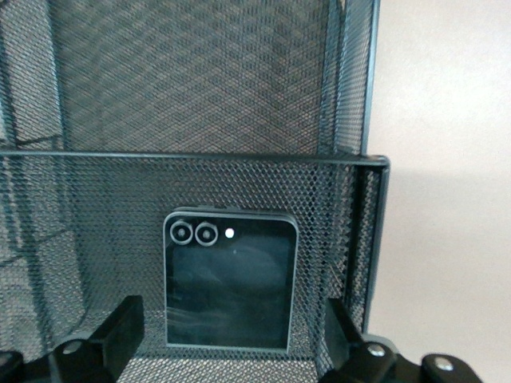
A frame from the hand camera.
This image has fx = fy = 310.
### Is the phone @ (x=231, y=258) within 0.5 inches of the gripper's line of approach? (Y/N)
N

